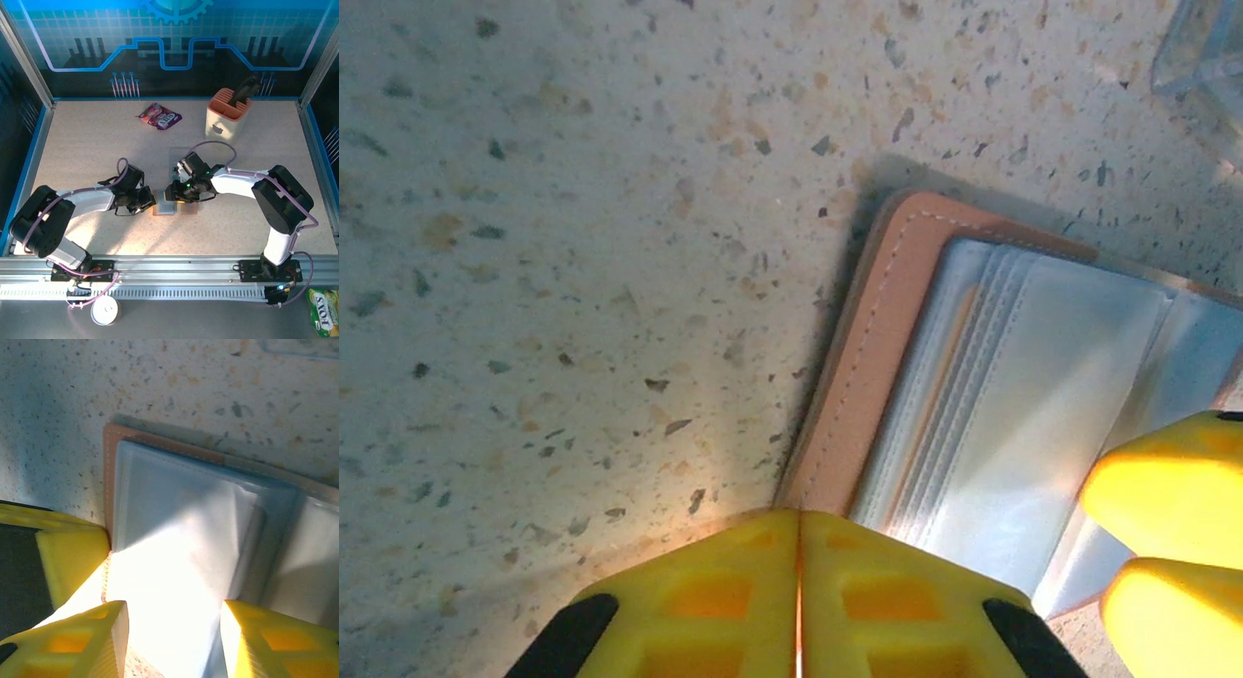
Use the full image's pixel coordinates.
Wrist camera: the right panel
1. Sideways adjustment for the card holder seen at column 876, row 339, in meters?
0.012 m to the right
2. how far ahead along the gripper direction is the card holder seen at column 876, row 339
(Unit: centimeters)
0.7 cm
